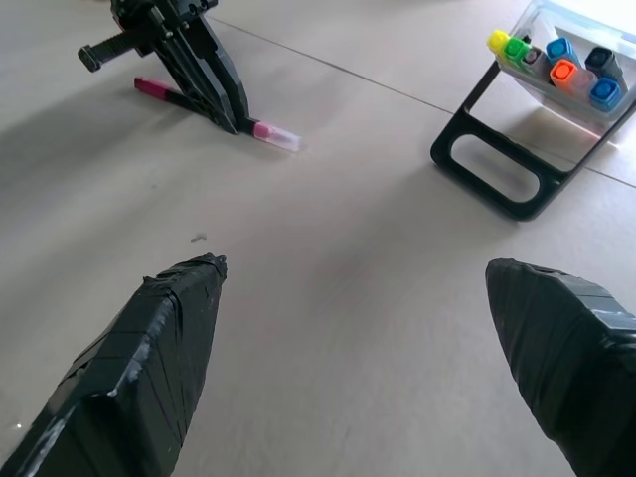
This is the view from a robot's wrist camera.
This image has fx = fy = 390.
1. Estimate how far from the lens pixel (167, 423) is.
66 mm, roughly.
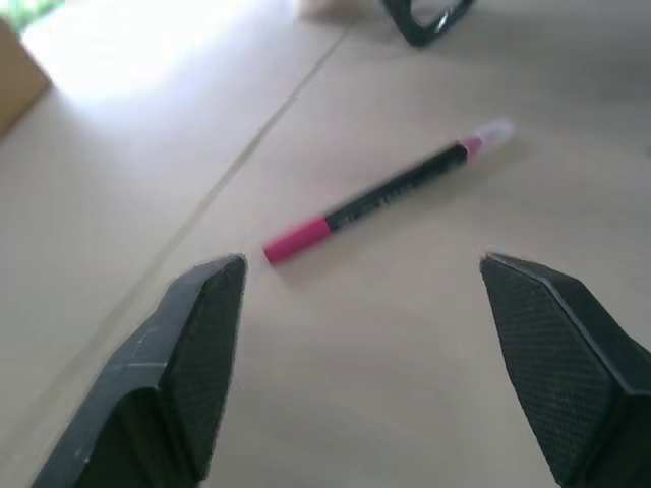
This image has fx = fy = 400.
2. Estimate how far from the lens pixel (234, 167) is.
227 mm, roughly.
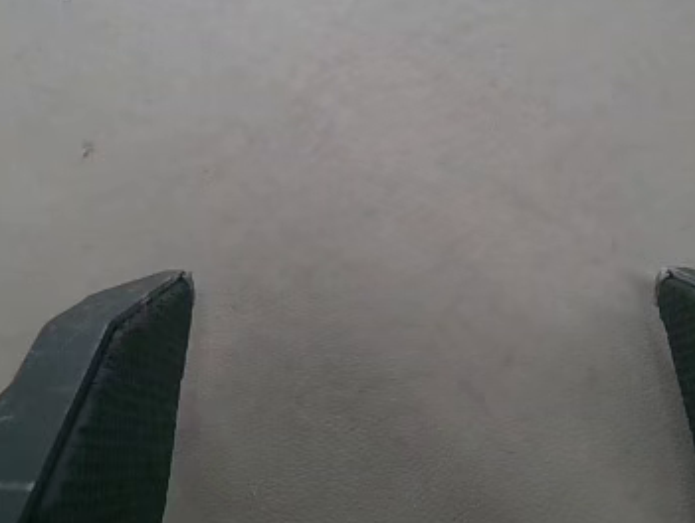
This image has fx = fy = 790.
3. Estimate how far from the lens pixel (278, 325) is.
106 mm, roughly.
